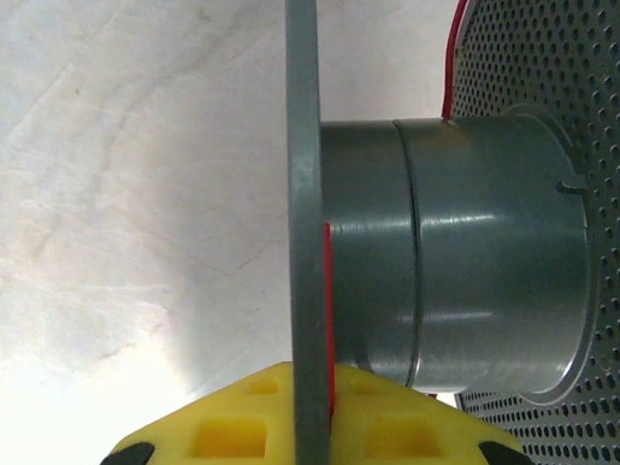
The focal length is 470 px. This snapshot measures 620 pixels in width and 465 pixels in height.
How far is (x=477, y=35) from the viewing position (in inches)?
6.53

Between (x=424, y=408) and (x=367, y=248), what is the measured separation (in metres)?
0.047

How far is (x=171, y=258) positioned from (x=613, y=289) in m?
0.253

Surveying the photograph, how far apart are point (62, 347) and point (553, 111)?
319mm

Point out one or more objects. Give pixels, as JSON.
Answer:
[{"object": "cable", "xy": [328, 286]}]

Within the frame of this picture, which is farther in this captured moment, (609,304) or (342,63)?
(342,63)

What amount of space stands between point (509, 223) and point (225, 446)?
81 mm

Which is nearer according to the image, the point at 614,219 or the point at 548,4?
the point at 614,219

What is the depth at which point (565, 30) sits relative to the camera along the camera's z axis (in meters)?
0.117

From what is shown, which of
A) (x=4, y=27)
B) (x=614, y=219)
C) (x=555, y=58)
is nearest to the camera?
(x=614, y=219)

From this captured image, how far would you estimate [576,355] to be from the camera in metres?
0.114

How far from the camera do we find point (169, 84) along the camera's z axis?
280 mm

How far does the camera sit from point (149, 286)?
30.7cm

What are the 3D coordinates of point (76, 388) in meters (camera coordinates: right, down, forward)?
(-0.158, 0.105, 0.322)

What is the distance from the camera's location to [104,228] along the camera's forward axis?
299 mm

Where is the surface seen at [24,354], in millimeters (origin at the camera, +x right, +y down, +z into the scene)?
(-191, 82, 317)

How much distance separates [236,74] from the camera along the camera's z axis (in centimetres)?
27.9

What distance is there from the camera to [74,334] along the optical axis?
1.030 ft
